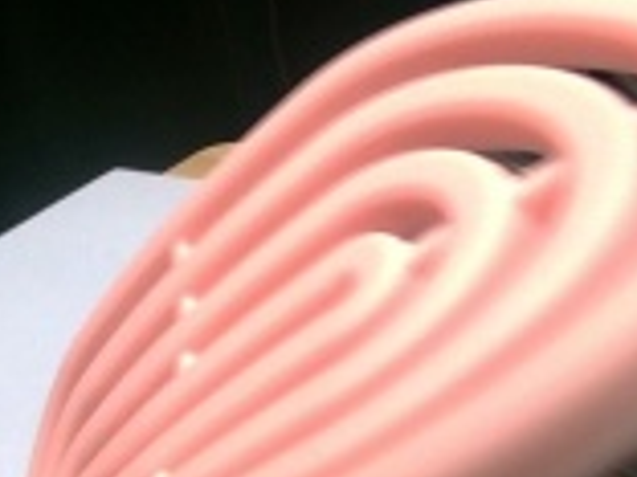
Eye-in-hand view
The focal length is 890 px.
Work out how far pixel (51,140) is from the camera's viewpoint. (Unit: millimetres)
1376 millimetres
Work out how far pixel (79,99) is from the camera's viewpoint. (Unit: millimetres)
1404 millimetres
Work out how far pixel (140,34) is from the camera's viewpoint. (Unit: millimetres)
1468 millimetres
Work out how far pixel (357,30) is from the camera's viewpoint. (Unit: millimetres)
1423 millimetres
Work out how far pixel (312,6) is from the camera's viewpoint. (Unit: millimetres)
1454 millimetres
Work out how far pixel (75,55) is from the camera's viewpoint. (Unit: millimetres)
1385 millimetres
